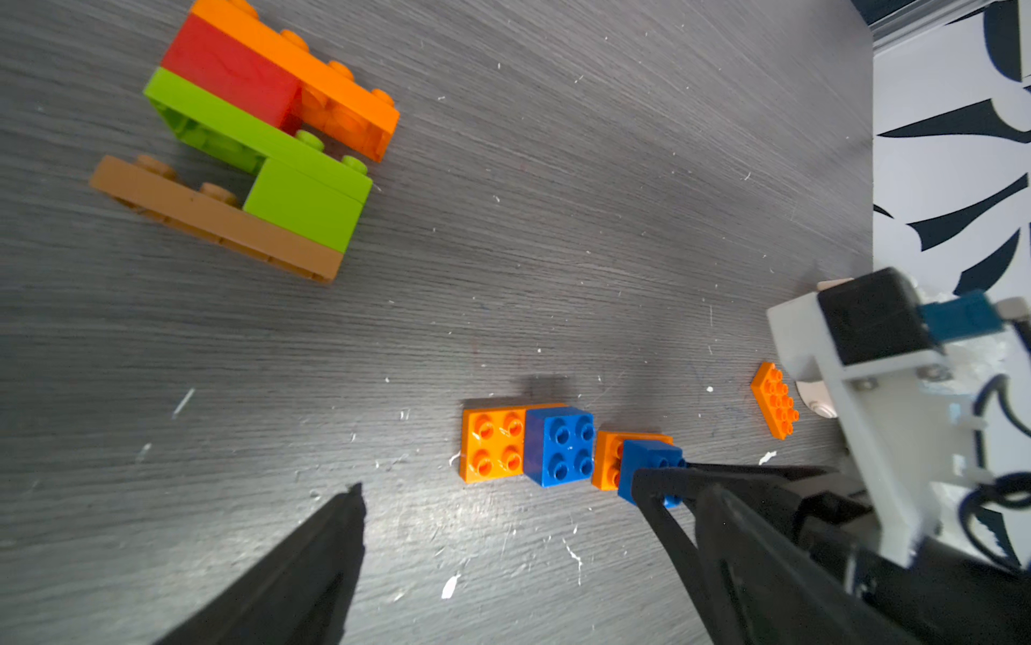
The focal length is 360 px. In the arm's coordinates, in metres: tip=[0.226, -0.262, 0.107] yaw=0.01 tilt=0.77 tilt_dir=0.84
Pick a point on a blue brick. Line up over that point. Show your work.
Blue brick: pixel (560, 428)
Going straight down, the gripper lands at: (417, 436)
Gap right in the image ≈ 0.059 m
Gap up in the image ≈ 0.003 m
Image right, in the arm's axes = (cos(yaw), sin(yaw)) = (cos(0.01), sin(0.01)) = (1.000, 0.010)
Image up, in the arm's axes = (-sin(yaw), cos(yaw)) = (-0.010, 1.000)
Move = gap right × image right + gap up × image up = 0.059 × (1.000, 0.010) + 0.003 × (-0.010, 1.000) = (0.059, 0.004) m
New position = tip + move = (0.226, -0.262) + (0.059, 0.004) = (0.285, -0.258) m
Length of the move = √(0.059² + 0.004²) = 0.059 m
Lined up to begin with (within 0.02 m)? 0.059 ≥ 0.02, so no
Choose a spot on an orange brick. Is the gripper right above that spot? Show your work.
Orange brick: pixel (768, 384)
Going straight down, the gripper lands at: (417, 436)
Gap right in the image ≈ 0.312 m
Gap up in the image ≈ 0.005 m
Image right, in the arm's axes = (cos(yaw), sin(yaw)) = (cos(0.01), sin(0.01)) = (1.000, 0.010)
Image up, in the arm's axes = (-sin(yaw), cos(yaw)) = (-0.010, 1.000)
Move = gap right × image right + gap up × image up = 0.312 × (1.000, 0.010) + 0.005 × (-0.010, 1.000) = (0.312, 0.008) m
New position = tip + move = (0.226, -0.262) + (0.312, 0.008) = (0.538, -0.254) m
Length of the move = √(0.312² + 0.008²) = 0.312 m
Lined up (within 0.02 m)? 0.312 ≥ 0.02, so no
